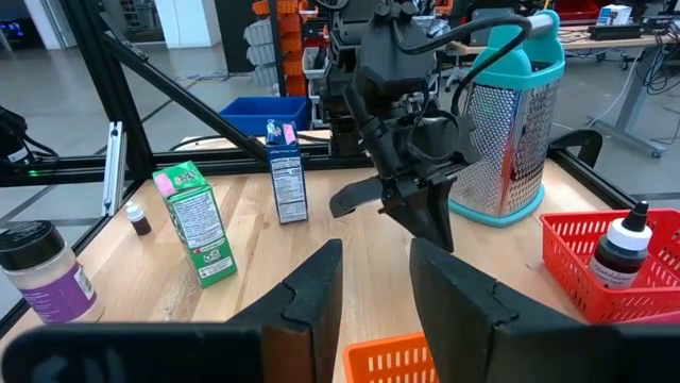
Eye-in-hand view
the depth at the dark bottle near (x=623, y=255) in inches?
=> Approx. 11.4 in
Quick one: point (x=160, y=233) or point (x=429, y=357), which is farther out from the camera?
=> Point (x=160, y=233)
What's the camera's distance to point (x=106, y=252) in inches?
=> Approx. 17.3 in
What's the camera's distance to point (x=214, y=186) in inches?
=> Approx. 22.5 in
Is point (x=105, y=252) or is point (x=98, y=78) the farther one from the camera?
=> Point (x=98, y=78)
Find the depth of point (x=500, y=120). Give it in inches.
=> Approx. 15.8 in
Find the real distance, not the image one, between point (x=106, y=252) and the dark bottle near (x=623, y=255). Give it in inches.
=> Approx. 22.2 in
